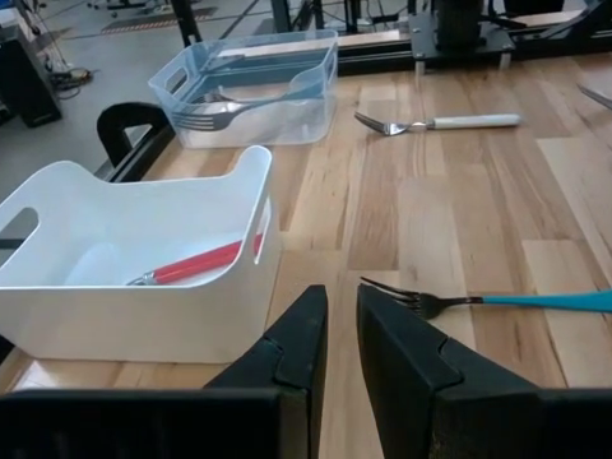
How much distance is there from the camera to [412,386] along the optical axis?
0.067 metres

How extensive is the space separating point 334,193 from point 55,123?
3.311 metres

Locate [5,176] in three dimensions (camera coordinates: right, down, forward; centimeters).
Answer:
(-182.4, -32.1, 249.4)

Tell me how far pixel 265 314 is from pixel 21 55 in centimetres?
348.6

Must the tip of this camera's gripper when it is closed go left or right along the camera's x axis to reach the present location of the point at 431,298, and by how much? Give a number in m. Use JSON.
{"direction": "right", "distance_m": 0.073}

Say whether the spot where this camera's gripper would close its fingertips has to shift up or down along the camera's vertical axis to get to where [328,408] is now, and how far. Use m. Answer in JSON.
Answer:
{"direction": "down", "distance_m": 0.080}

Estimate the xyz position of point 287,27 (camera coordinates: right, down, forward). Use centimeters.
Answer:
(-7.0, -76.9, 157.2)

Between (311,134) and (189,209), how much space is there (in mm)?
180

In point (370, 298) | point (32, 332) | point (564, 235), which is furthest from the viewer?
point (564, 235)

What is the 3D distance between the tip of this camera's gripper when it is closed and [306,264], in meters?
0.209

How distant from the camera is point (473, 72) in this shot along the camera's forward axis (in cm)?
53.5

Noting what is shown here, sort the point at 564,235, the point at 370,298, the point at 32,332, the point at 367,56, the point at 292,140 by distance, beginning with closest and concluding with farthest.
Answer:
1. the point at 370,298
2. the point at 32,332
3. the point at 564,235
4. the point at 292,140
5. the point at 367,56

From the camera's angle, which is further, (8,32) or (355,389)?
(8,32)

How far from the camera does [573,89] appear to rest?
1.507 ft

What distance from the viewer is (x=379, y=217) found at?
347 mm

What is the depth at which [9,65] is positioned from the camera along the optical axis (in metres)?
2.878

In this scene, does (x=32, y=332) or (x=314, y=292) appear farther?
(x=32, y=332)

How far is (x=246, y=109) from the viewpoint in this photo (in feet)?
1.501

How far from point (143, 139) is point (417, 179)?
0.324 metres

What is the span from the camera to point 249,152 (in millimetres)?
304

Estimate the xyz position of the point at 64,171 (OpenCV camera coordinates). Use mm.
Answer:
(-197, -47, 335)

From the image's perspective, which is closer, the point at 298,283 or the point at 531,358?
the point at 531,358

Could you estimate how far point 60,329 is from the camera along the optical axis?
25.0 cm

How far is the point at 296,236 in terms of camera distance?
1.130 ft

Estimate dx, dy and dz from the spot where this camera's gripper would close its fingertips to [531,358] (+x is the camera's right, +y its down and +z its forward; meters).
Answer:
(0.118, 0.054, 0.124)

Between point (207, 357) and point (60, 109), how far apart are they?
353.9 centimetres

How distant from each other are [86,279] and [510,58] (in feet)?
1.828
